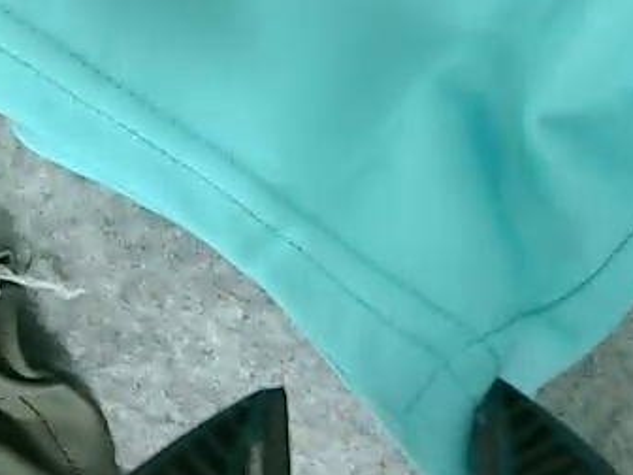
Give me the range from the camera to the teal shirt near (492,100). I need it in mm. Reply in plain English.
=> The estimated depth of the teal shirt near (492,100) from the camera is 176 mm.
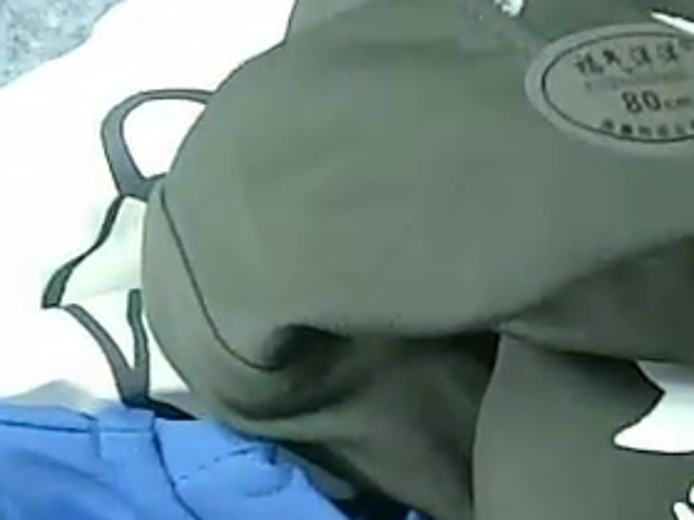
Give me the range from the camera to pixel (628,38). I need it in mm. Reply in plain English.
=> The estimated depth of pixel (628,38) from the camera is 172 mm.
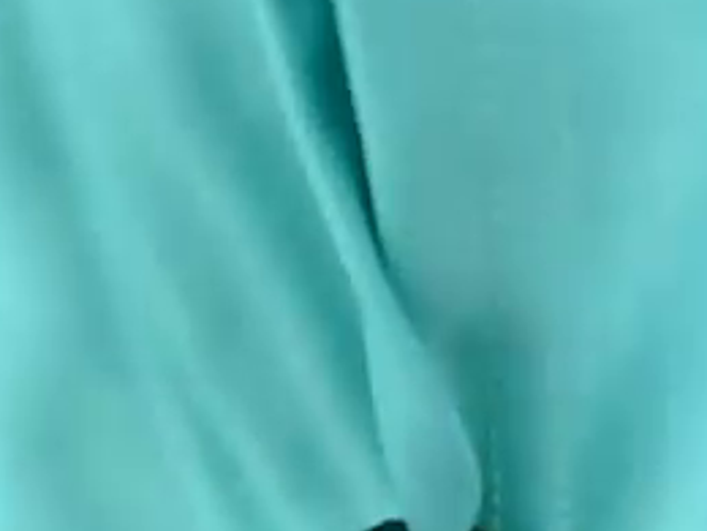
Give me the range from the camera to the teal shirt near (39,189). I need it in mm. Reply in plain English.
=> The estimated depth of the teal shirt near (39,189) from the camera is 137 mm.
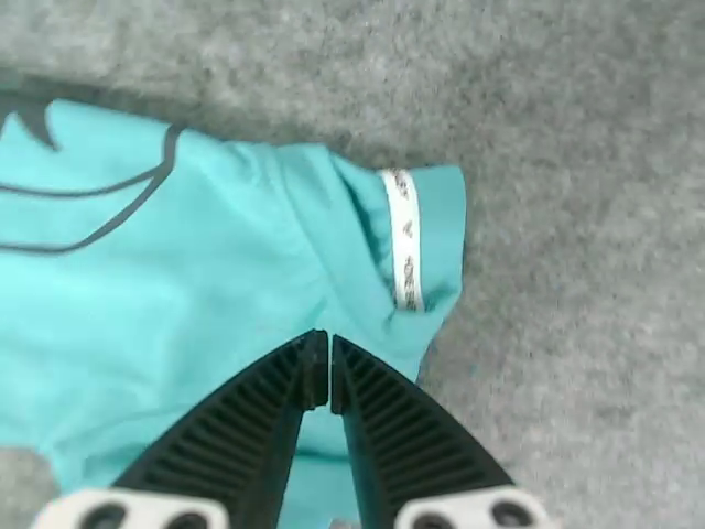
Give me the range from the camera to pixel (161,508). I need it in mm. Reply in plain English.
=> The estimated depth of pixel (161,508) from the camera is 70 mm.
